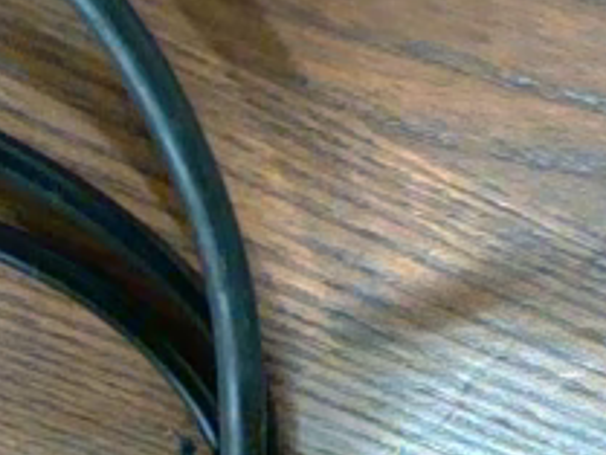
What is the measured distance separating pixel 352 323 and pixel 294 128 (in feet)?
0.067

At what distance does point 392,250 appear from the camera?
0.300ft

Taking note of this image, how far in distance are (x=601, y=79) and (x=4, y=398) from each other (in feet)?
0.214

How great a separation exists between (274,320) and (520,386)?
0.026 meters

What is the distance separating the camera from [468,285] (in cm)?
9.3

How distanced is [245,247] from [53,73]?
0.023 metres

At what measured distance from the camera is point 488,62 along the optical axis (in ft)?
0.284

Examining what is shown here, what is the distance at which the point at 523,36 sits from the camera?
0.282 ft

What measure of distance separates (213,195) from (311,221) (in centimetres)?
1.1

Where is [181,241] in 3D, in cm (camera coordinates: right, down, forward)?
(-1.2, 0.1, 8.9)

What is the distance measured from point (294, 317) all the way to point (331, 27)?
0.093ft

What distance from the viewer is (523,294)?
3.70 inches

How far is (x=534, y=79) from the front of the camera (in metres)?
0.087

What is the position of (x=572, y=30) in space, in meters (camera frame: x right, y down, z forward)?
(0.024, -0.018, 0.086)

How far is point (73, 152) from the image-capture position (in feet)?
0.282

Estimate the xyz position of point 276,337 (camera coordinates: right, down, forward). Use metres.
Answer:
(-0.003, 0.011, 0.093)

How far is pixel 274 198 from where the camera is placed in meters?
0.089

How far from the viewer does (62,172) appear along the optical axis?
3.39 inches
